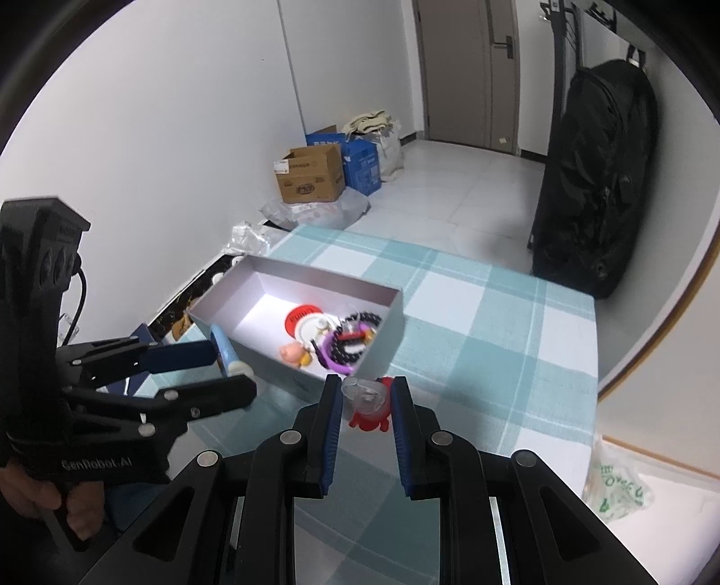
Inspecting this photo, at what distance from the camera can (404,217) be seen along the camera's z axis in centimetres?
121.9

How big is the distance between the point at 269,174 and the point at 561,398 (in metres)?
1.316

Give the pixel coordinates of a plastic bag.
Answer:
[621, 486]

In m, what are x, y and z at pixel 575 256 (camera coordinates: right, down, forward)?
(0.322, -0.086, 0.336)

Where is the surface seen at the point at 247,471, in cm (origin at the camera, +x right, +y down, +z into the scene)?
(-3.5, 4.7, 6.6)

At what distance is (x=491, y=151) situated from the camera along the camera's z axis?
187.5 cm

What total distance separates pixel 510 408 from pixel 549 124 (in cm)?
235.8

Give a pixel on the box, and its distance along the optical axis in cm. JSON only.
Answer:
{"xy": [392, 315], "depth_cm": 21.0}

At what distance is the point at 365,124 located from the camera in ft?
3.934

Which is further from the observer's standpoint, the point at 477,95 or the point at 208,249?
the point at 477,95

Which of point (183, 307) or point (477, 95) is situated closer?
point (183, 307)

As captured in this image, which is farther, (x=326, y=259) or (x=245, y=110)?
(x=245, y=110)

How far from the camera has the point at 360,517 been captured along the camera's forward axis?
0.511 ft

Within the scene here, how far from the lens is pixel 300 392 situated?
209 millimetres

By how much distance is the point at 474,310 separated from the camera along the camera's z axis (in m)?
0.275

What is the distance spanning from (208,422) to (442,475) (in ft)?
0.767

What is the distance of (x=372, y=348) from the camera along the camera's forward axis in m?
0.190

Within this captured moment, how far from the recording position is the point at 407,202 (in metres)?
1.318

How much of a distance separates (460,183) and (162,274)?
157.8 cm
